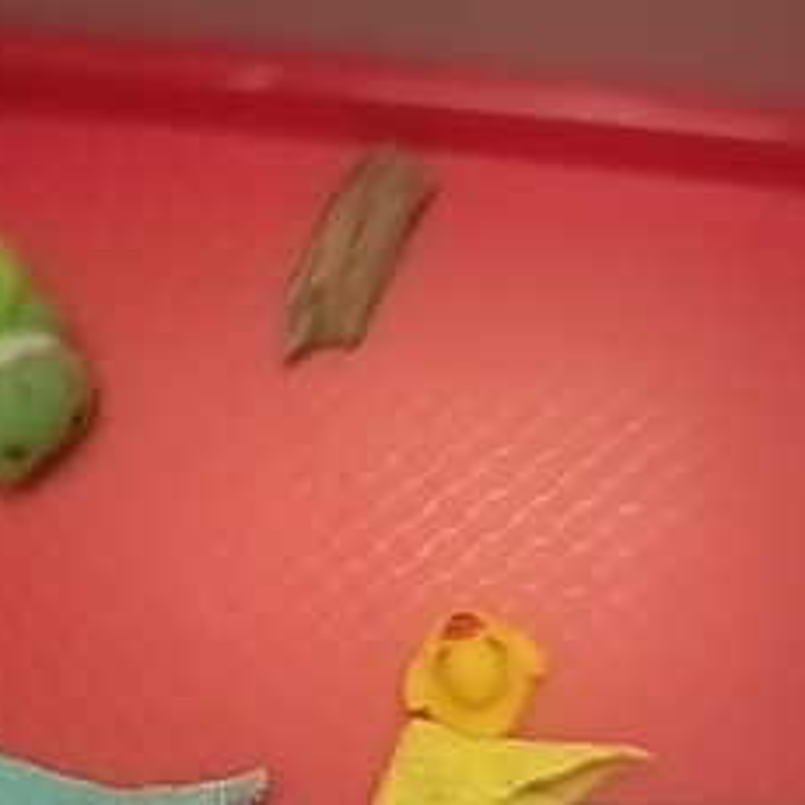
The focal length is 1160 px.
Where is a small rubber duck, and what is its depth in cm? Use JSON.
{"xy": [474, 666], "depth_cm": 28.6}
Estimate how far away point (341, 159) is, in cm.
32.1
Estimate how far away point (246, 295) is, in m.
0.317
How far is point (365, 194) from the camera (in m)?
0.311
